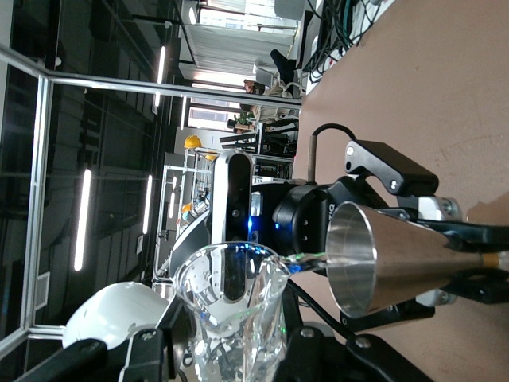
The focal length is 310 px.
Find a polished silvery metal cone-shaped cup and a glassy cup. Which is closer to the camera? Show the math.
Polished silvery metal cone-shaped cup: at (386, 259), depth: about 11.1 cm
Glassy cup: at (231, 284), depth: about 15.4 cm
Compare the depths: 11.1 < 15.4
Closer to the camera: polished silvery metal cone-shaped cup
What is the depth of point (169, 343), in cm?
12.0
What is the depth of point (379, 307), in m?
0.12
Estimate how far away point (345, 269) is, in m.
0.14
